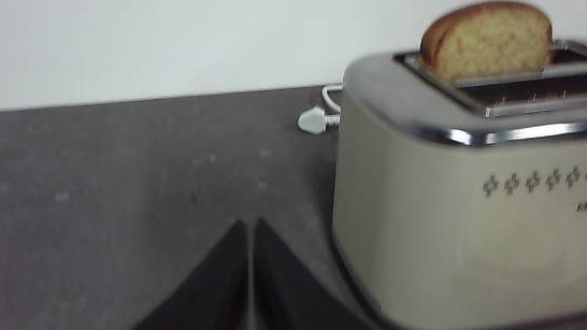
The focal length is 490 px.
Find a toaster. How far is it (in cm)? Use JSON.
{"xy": [459, 219], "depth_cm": 29.9}
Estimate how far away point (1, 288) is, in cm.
42.3
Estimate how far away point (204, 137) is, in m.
0.662
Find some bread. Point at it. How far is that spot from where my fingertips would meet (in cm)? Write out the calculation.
Where the fingertips would meet: pixel (255, 232), depth ≈ 12.3 cm
Bread: pixel (497, 37), depth ≈ 36.5 cm
Ahead = object depth − fingertip depth = 36.5 − 12.3 = 24.2 cm
Right of the fingertips ≈ 18.2 cm
Down from the fingertips ≈ -8.8 cm
Straight-line distance = √(ahead² + right² + down²) = √(24.2² + 18.2² + (-8.8)²) = 31.5 cm
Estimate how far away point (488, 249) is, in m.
0.310
